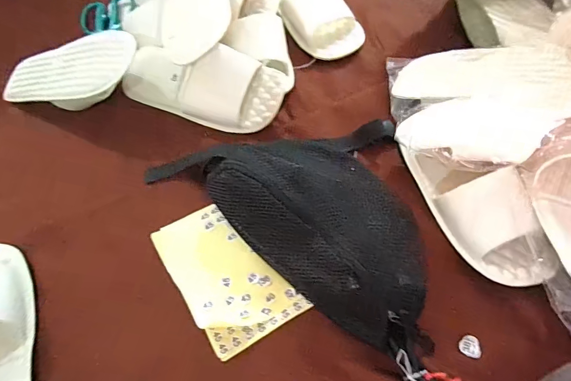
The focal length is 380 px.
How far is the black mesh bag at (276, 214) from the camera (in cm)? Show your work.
Edge pixels: (148, 170), (426, 348)
True size ≈ 36.9 cm
Apparent size = √((426 − 148)² + (348 − 170)²) = 330 px
Depth = focal length × true size / apparent size = 380 × 36.9 / 330 = 42.5 cm
